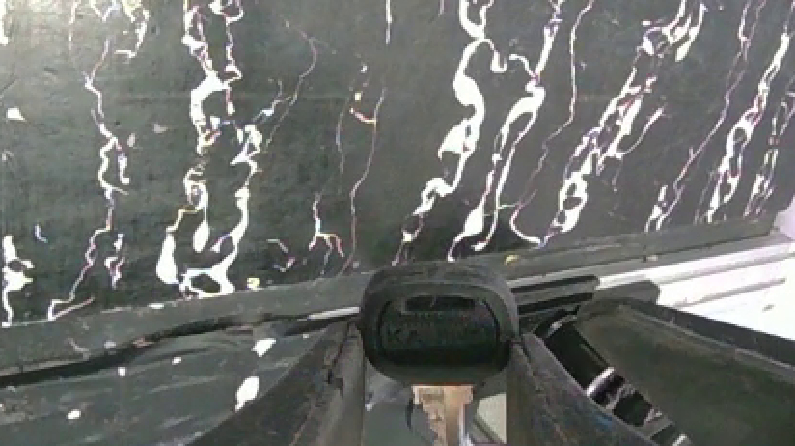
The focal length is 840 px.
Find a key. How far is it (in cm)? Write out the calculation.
Position in the image: (435, 309)
Endpoints: (361, 330), (483, 380)
Apparent size = sqrt((483 - 361)^2 + (380 - 330)^2) = 132 px
True size: about 2.2 cm
Distance from the camera = focal length * true size / apparent size = 840 * 2.2 / 132 = 14.0 cm
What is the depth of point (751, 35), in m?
0.539
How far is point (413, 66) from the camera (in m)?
0.398
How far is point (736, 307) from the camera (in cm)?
73.6
